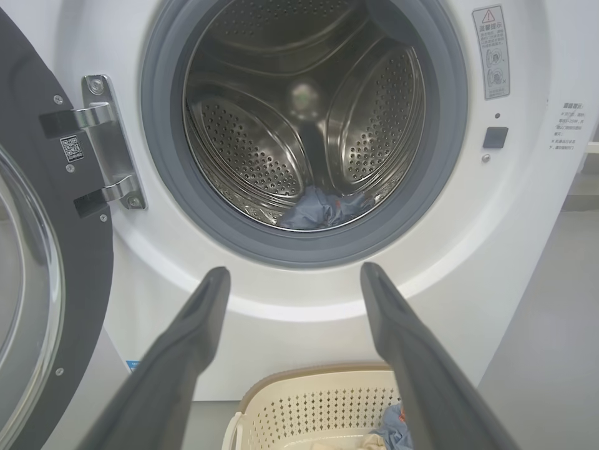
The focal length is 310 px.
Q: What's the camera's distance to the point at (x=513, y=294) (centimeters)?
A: Roughly 39.6 cm.
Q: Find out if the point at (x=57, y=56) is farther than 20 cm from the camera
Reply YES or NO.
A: YES.
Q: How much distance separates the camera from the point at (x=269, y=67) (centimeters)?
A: 59.9 cm from the camera.
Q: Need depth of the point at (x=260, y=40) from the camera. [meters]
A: 0.572 m or so.
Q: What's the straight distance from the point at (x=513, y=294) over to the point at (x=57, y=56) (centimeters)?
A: About 57.4 cm.
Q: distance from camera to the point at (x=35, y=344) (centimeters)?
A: It's 24.4 cm away.
